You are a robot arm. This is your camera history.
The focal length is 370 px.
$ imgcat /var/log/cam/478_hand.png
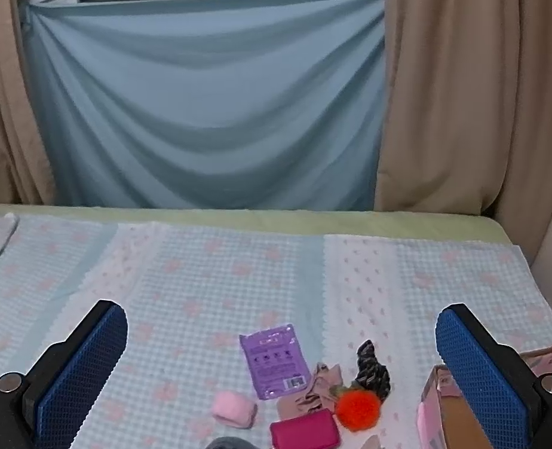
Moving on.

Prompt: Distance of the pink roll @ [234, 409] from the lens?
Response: From the viewpoint of this photo, the pink roll @ [234, 409] is 21.5 inches away.

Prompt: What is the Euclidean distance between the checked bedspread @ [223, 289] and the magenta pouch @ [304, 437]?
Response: The checked bedspread @ [223, 289] and the magenta pouch @ [304, 437] sit about 16.1 inches from each other.

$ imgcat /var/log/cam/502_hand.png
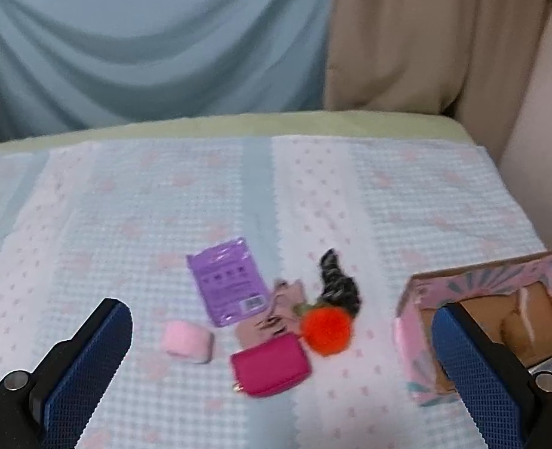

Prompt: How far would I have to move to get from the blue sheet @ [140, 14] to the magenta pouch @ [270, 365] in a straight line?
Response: The actual distance between the blue sheet @ [140, 14] and the magenta pouch @ [270, 365] is close to 34.1 inches.

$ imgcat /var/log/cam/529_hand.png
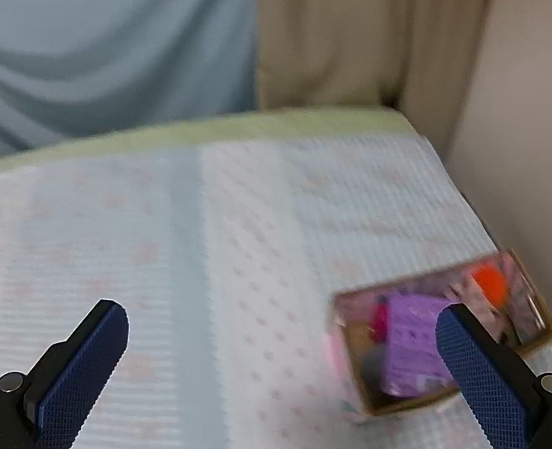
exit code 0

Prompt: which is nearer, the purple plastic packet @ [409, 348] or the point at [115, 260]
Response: Between the point at [115, 260] and the purple plastic packet @ [409, 348], the nearer to the camera turns out to be the purple plastic packet @ [409, 348].

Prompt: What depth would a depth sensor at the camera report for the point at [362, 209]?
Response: The distance between the lens and the point at [362, 209] is 24.6 inches.

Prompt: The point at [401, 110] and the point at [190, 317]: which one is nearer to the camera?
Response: Comparing the point at [401, 110] with the point at [190, 317], the nearer to the camera is the point at [190, 317].

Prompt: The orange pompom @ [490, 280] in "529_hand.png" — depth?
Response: The camera depth at the orange pompom @ [490, 280] in "529_hand.png" is 17.4 inches.

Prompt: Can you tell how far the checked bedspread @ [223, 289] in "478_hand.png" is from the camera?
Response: The camera is separated from the checked bedspread @ [223, 289] in "478_hand.png" by 32.1 inches.

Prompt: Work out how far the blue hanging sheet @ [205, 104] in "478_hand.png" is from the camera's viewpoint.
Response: The distance from the camera to the blue hanging sheet @ [205, 104] in "478_hand.png" is 39.9 inches.

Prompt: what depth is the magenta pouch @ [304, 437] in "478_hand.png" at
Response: The distance between the lens and the magenta pouch @ [304, 437] in "478_hand.png" is 19.0 inches.

